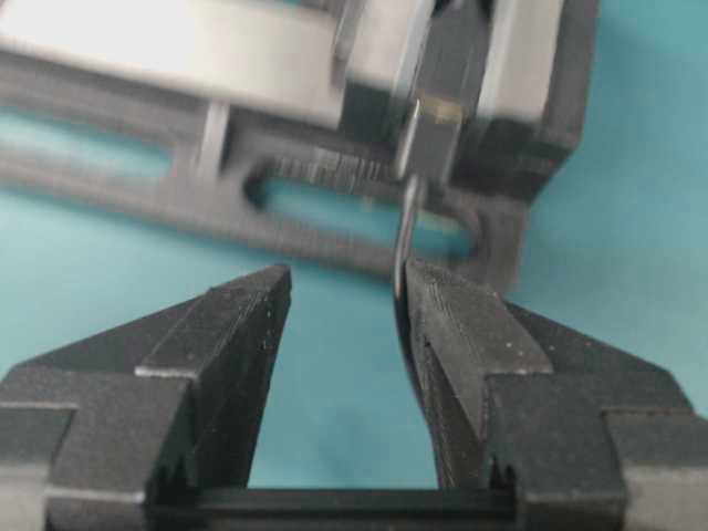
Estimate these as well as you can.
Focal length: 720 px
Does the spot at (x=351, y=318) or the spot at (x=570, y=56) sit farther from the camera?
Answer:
the spot at (x=351, y=318)
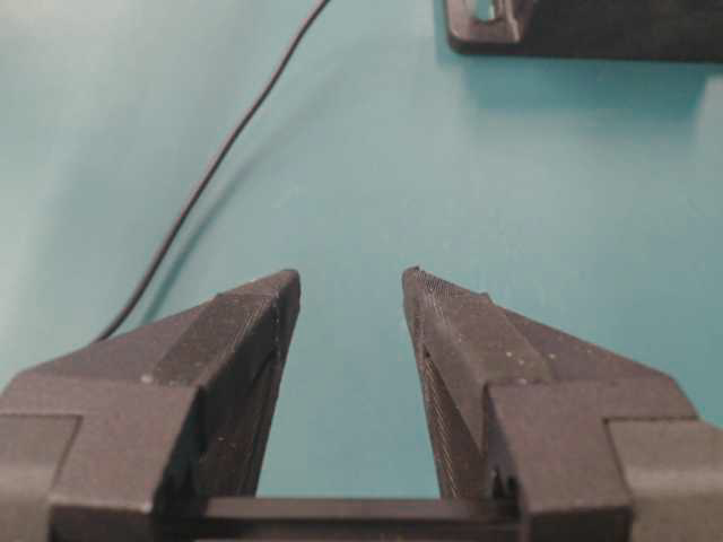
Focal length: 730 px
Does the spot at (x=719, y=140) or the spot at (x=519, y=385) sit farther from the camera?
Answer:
the spot at (x=719, y=140)
